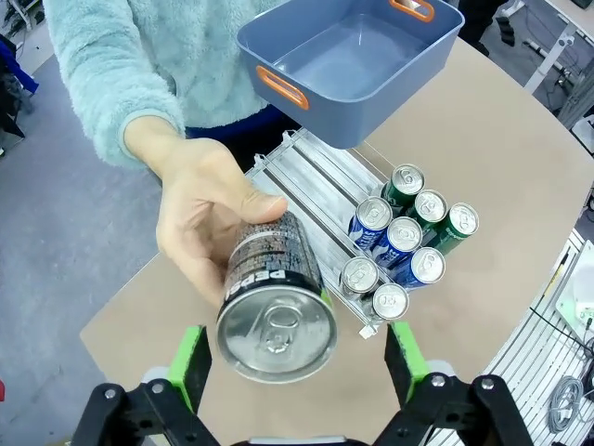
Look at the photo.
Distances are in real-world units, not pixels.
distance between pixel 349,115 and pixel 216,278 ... 21.5 centimeters
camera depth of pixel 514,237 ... 58.7 centimeters
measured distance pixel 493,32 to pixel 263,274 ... 283.6 centimeters
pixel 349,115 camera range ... 32.8 centimeters
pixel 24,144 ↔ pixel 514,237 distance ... 281.9 centimeters
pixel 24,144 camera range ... 181.8 centimeters
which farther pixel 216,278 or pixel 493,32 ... pixel 493,32
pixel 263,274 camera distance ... 14.1 centimeters
